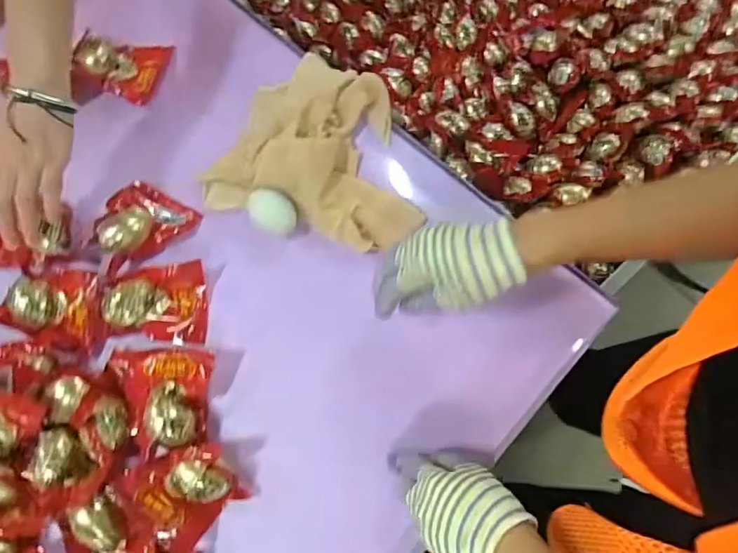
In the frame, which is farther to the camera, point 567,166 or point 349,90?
point 567,166

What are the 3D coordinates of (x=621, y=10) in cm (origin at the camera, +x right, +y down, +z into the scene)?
(39.5, -41.7, 85.4)

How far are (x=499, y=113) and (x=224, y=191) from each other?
0.426 m

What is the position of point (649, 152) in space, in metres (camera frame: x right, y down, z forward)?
(0.396, -0.174, 0.769)

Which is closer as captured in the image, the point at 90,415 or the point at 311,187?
the point at 90,415

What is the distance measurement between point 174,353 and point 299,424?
5.77 inches

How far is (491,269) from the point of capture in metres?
0.446

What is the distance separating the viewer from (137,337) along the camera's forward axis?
0.581 meters

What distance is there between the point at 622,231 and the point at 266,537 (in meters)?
0.432

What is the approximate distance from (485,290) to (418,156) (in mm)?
228

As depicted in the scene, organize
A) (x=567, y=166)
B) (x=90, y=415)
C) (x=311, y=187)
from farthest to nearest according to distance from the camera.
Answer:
(x=567, y=166), (x=311, y=187), (x=90, y=415)

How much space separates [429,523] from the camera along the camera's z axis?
1.500 ft

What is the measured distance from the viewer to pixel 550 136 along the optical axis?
31.50 inches

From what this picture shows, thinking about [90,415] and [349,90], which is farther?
[349,90]

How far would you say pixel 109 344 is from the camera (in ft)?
1.874

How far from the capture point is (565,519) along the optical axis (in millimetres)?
466

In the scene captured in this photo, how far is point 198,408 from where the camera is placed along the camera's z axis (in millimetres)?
559

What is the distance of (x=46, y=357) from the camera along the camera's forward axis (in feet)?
1.821

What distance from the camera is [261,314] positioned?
59.8 centimetres

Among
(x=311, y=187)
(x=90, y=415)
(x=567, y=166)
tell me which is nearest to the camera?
(x=90, y=415)

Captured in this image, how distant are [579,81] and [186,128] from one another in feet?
1.881

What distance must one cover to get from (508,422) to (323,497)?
0.661 ft

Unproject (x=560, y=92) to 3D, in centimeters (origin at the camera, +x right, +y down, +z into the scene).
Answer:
(28.3, -27.3, 80.8)
